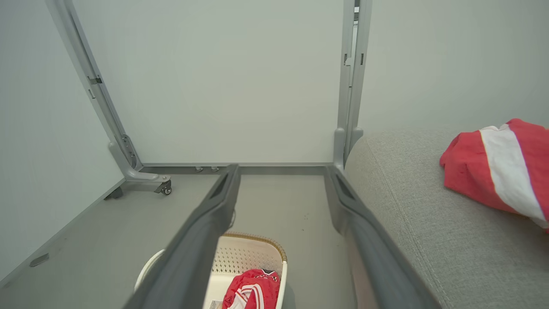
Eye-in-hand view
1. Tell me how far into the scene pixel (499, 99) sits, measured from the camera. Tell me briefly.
Close to 68.4 centimetres.
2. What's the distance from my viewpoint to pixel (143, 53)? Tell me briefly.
77.9 centimetres.
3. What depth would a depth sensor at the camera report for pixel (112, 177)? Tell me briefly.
Roughly 87.0 centimetres from the viewpoint.
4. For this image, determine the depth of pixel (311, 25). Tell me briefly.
It's roughly 67.0 centimetres from the lens.
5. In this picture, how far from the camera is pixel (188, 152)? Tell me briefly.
About 97.9 centimetres from the camera.
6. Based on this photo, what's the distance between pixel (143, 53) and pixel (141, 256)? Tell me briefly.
It's about 72.0 centimetres.
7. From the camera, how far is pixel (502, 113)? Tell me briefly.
About 70.6 centimetres.
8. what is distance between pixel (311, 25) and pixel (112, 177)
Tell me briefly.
That's roughly 97.0 centimetres.
